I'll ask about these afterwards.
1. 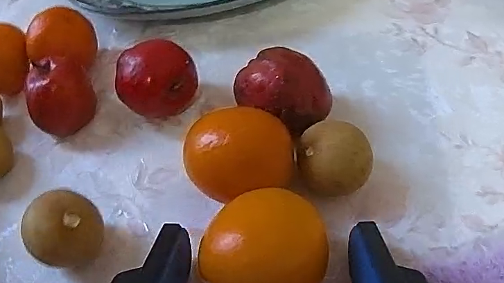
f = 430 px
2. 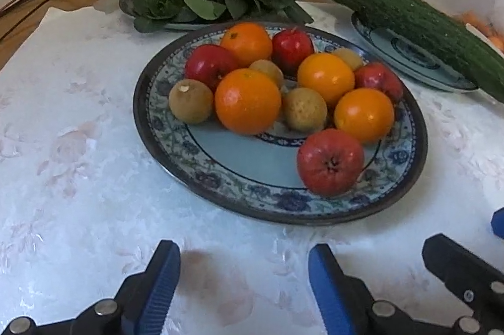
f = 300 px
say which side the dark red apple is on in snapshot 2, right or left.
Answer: Right.
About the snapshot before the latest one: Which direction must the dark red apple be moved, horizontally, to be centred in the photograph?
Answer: Right.
